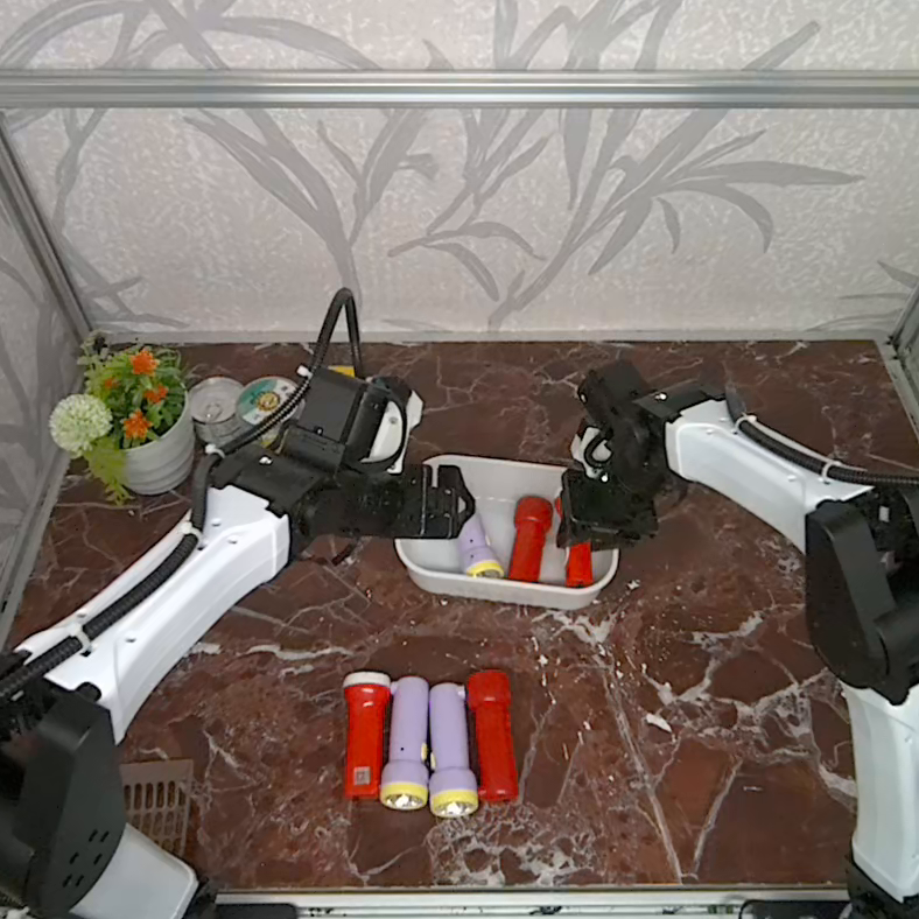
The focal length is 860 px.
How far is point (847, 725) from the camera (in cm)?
62.9
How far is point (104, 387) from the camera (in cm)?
96.0
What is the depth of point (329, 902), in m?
0.79
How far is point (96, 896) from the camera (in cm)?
53.1
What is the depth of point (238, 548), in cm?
55.0
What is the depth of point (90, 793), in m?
0.44
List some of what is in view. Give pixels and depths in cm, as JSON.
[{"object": "potted orange flower plant", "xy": [132, 422], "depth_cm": 96.9}]
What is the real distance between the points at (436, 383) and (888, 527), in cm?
68.5
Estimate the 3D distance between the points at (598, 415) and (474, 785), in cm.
37.4
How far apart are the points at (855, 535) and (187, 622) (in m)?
0.42
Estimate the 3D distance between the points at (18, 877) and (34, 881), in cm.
1.0
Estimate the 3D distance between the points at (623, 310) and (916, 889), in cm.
79.8
